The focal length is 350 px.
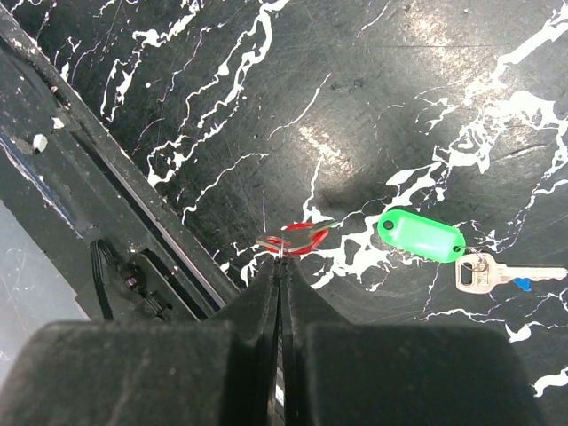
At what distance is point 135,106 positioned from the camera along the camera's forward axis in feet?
0.810

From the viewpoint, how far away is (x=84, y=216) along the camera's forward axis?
299mm

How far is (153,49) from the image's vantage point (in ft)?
0.752

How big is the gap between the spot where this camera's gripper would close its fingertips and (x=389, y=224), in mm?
87

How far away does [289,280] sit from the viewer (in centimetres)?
11.0

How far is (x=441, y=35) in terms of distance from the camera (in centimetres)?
17.2

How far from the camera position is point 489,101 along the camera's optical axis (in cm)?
17.2

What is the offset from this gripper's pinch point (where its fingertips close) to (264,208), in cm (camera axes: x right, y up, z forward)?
(-1.2, 2.5, 8.4)

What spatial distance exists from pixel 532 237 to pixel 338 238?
0.344ft

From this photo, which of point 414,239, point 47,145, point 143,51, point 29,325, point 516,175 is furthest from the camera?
point 29,325

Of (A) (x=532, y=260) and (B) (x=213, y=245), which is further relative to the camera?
(B) (x=213, y=245)

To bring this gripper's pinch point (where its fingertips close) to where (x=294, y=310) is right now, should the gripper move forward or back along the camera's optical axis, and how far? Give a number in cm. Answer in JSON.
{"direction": "back", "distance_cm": 6.4}

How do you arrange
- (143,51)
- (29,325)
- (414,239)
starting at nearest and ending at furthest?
1. (414,239)
2. (143,51)
3. (29,325)

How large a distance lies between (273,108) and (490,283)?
0.530 ft

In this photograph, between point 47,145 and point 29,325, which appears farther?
point 29,325

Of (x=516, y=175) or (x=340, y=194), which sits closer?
(x=516, y=175)

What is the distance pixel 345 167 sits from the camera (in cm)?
20.7

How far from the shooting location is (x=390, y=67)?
18.3 centimetres

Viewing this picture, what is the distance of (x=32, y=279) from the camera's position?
13.71 inches

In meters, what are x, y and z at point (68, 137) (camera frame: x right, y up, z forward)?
(-0.178, 0.065, 0.284)

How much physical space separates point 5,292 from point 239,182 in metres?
0.322

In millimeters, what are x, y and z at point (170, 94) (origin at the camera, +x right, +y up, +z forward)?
(-77, 82, 234)

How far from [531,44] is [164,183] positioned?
23.2cm

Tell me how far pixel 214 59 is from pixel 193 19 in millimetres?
27

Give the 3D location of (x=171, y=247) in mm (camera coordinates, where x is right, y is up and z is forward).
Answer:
(-92, -25, 285)

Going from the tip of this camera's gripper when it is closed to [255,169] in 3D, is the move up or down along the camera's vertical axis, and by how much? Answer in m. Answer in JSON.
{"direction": "up", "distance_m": 0.051}

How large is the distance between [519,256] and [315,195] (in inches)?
4.64
